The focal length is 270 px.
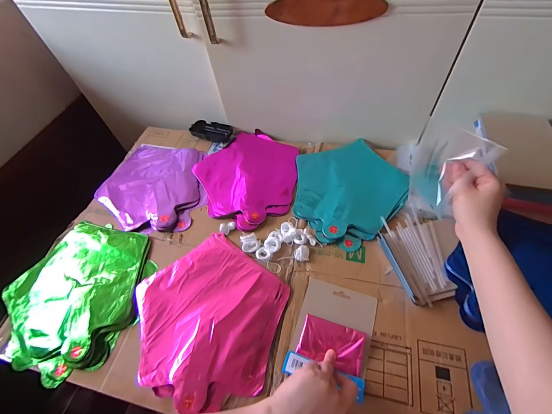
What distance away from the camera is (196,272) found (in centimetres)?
49.7

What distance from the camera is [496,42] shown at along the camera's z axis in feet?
1.505

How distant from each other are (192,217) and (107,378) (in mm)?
300

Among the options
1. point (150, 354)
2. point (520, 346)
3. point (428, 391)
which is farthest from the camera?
point (150, 354)

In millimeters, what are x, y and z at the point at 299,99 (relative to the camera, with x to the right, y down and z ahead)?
(56, -257, 654)

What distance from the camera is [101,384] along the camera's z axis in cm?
42.4

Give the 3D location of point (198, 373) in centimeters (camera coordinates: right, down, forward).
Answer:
(-11.4, 24.3, 39.9)

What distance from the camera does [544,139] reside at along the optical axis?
1.580ft

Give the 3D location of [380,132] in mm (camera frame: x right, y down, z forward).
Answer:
(259, -186, 674)

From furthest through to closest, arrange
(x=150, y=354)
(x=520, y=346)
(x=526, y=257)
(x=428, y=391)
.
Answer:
(x=526, y=257), (x=150, y=354), (x=428, y=391), (x=520, y=346)

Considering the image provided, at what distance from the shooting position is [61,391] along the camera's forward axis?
1162 millimetres

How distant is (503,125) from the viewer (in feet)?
1.768

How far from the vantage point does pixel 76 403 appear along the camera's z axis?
3.864 feet

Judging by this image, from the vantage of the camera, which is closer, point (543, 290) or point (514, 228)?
point (543, 290)

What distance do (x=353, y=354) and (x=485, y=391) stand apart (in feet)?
0.580

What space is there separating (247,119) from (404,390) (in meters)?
0.612

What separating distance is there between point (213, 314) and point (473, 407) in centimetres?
38.9

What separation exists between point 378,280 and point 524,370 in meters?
0.206

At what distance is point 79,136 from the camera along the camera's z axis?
0.970 metres

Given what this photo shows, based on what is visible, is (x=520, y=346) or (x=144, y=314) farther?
(x=144, y=314)

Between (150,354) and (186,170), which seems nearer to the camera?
(150,354)

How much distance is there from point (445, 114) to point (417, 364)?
18.47 inches

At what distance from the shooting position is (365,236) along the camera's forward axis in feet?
1.680
